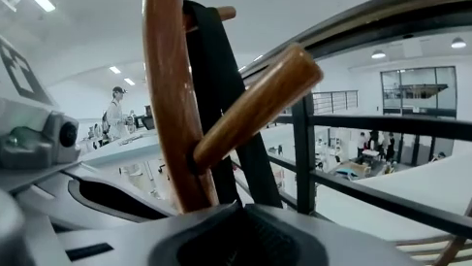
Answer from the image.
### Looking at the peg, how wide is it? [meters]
Somewhere near 0.016 metres.

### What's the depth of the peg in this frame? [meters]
Around 0.058 metres.

